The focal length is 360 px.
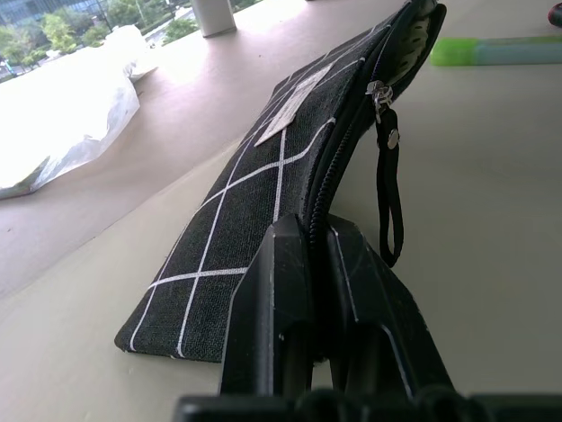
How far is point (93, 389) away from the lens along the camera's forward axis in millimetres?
140

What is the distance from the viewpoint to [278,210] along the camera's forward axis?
12.2cm

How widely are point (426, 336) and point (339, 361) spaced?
1.7 centimetres

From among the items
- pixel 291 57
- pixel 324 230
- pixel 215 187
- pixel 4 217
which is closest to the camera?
pixel 324 230

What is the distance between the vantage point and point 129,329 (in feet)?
0.514

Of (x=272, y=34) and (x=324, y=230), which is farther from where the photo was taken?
(x=272, y=34)

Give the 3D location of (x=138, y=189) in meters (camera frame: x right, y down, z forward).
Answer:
(-0.103, -0.016, 0.252)

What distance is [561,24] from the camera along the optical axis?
0.971ft

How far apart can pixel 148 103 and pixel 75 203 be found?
16.8cm

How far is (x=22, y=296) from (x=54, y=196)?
0.105 meters

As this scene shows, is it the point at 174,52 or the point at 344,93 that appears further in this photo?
the point at 174,52

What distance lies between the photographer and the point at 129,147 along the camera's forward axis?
1.008ft

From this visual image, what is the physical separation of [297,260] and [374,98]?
6.6 cm

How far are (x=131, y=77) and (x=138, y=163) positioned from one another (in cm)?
18.8

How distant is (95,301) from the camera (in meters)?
0.175

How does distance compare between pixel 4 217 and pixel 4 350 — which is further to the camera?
pixel 4 217

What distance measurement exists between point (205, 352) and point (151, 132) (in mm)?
250

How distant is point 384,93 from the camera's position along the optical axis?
0.112m

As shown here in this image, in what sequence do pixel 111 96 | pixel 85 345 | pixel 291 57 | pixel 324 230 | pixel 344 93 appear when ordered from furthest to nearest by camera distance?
pixel 291 57
pixel 111 96
pixel 85 345
pixel 344 93
pixel 324 230

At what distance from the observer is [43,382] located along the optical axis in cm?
14.5

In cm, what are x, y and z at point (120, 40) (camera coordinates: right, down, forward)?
(-21.2, -22.6, 45.8)

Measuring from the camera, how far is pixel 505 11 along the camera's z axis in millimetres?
371

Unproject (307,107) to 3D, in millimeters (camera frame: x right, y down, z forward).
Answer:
(11, -42, 144)
